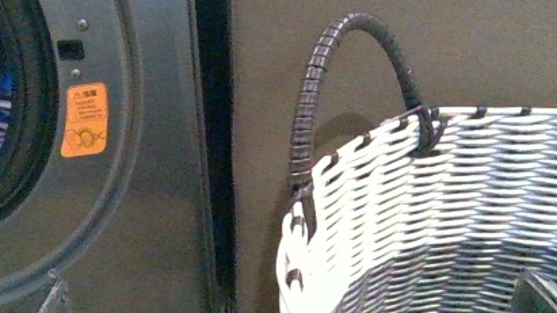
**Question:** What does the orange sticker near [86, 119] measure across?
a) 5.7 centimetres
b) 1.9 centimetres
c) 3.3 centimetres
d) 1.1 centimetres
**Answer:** c)

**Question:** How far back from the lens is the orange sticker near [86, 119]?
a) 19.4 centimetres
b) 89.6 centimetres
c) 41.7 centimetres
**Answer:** c)

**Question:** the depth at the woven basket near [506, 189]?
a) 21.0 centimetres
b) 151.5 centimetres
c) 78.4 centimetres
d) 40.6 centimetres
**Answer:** d)

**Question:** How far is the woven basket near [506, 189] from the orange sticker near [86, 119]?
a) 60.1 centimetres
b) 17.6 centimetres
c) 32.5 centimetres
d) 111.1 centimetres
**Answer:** c)

